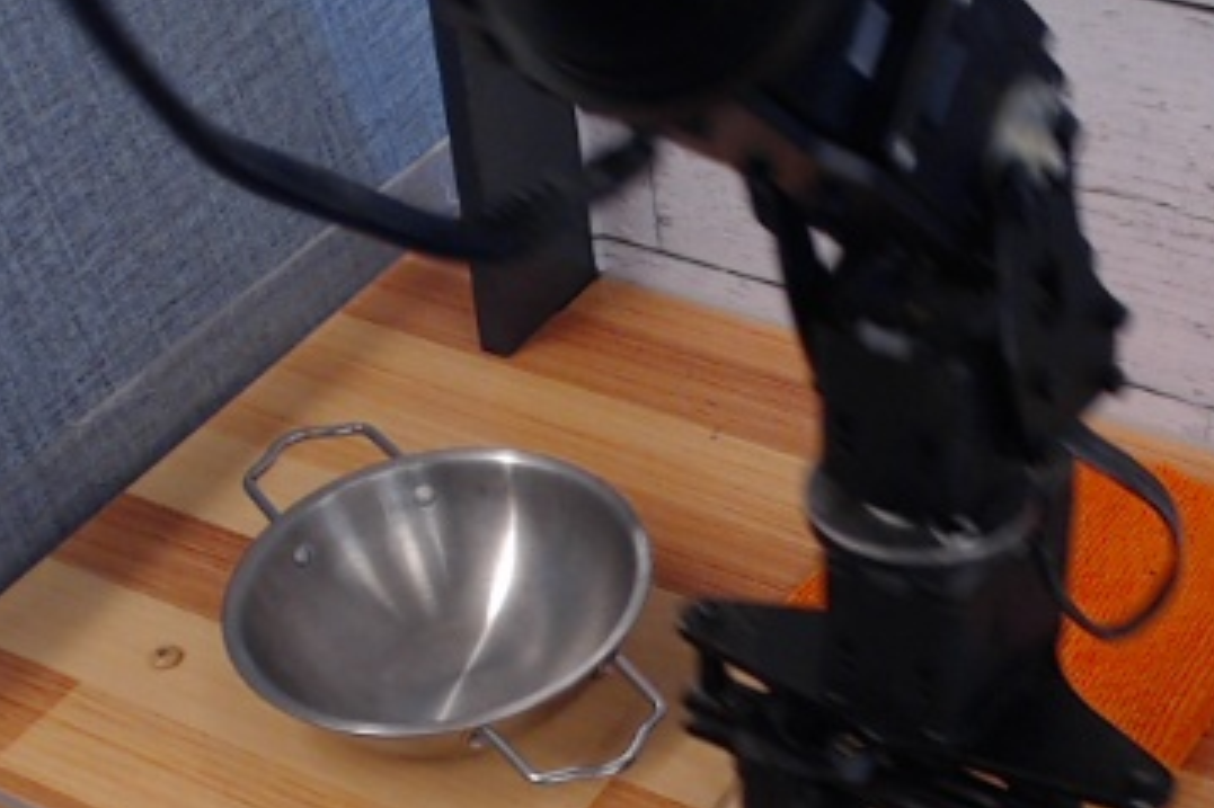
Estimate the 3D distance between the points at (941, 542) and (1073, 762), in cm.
5.1
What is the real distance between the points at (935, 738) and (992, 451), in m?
0.056
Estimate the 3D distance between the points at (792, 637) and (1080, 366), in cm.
8.5
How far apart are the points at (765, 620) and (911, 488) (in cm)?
6.7
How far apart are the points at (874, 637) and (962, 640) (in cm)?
1.7
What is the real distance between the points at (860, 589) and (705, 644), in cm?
4.9
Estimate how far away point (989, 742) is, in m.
0.366
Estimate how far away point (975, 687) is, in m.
0.365
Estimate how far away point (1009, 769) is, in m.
0.362
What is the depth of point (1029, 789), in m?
0.373
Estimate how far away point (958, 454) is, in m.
0.328
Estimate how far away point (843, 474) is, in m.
0.342
